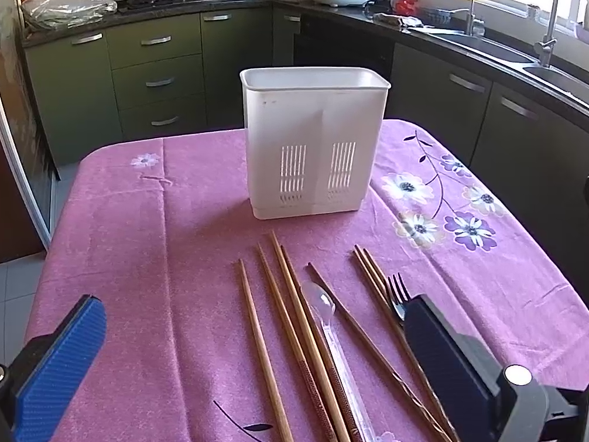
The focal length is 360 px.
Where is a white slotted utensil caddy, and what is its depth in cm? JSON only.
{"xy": [310, 120], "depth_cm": 33.4}
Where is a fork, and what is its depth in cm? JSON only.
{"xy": [398, 295], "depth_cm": 30.7}
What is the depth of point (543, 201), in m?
0.727
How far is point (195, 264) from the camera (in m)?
0.356
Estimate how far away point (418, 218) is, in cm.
40.6
